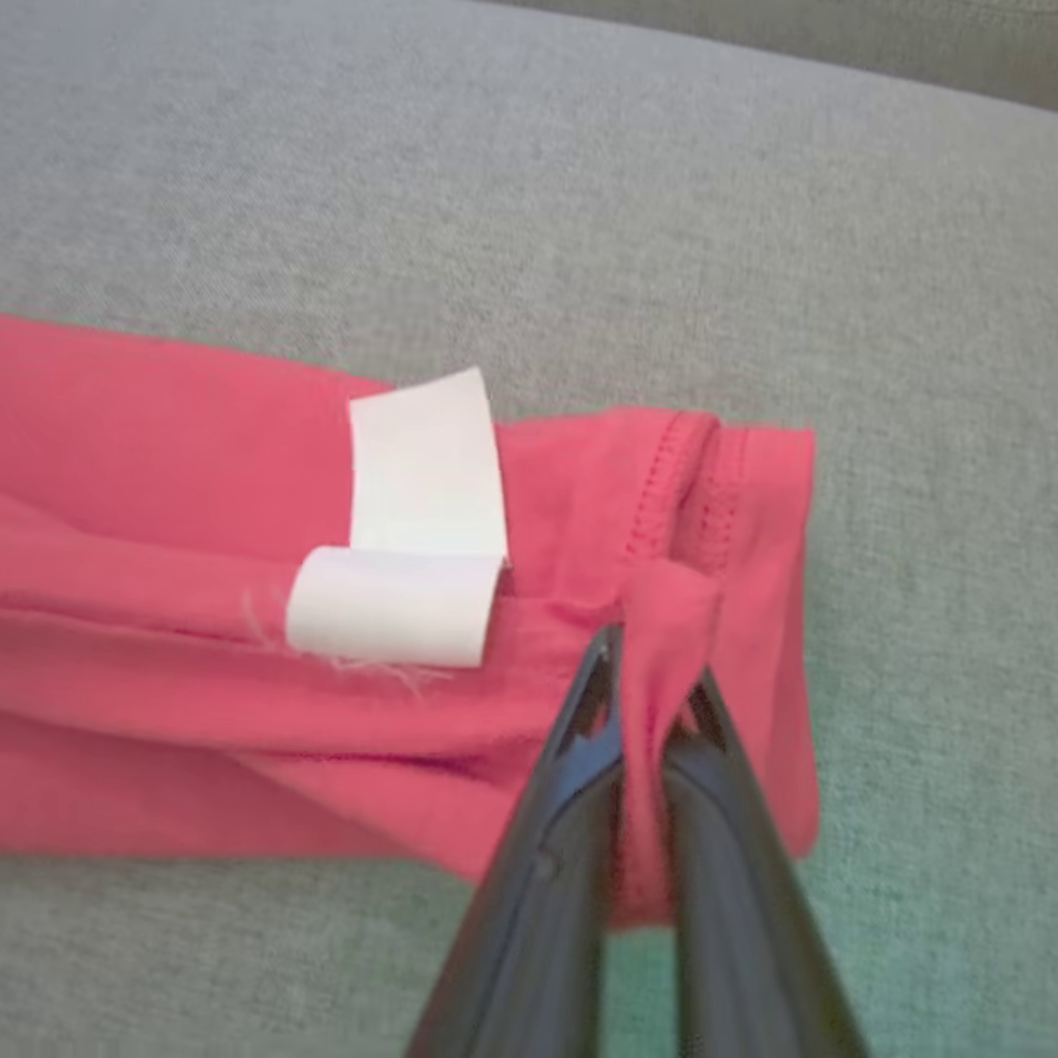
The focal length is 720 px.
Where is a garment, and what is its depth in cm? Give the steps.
Location: (15, 501)
Opposite edges: (228, 856), (269, 359)
Span in the image = √((269 − 228)² + (856 − 359)²) = 499 px
True span ≈ 9.6 cm
Distance from the camera = focal length × true span / span in the image = 720 × 9.6 / 499 = 13.9 cm
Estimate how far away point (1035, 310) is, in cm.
19.2
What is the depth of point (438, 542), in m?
0.130
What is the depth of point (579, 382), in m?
0.166
